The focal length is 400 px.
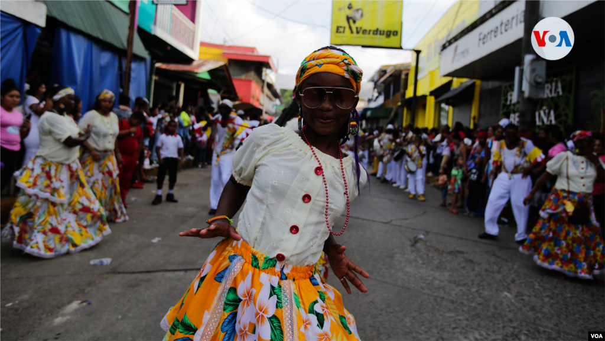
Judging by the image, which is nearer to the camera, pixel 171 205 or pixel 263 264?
pixel 263 264

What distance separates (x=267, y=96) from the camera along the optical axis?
155 ft

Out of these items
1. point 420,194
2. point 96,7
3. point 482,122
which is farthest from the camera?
point 482,122

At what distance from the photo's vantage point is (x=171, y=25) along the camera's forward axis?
11.8 meters

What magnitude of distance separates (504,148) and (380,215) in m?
2.36

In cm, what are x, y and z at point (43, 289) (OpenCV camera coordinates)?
(-210, 96, 320)

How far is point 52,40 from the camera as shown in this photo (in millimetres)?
7996

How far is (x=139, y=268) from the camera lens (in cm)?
380

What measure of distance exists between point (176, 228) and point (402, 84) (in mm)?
21974

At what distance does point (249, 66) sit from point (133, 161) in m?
25.6

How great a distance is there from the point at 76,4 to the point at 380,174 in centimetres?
1006

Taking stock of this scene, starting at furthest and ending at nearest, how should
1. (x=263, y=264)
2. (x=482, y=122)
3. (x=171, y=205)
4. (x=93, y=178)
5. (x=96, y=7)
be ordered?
1. (x=482, y=122)
2. (x=96, y=7)
3. (x=171, y=205)
4. (x=93, y=178)
5. (x=263, y=264)

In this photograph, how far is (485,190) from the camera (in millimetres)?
7984

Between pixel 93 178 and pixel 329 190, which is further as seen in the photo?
pixel 93 178

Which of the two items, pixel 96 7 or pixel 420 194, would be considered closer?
pixel 96 7

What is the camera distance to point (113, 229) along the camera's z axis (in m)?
5.17

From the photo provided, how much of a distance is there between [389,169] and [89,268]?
10902 mm

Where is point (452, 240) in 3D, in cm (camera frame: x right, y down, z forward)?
(222, 102, 583)

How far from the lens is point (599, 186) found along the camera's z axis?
532 cm

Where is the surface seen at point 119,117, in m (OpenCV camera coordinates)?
(-2.99, -0.86, 6.46)

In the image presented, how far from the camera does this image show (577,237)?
4418mm

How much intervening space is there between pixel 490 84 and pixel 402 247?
9.83 m

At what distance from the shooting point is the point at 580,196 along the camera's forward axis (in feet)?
14.8
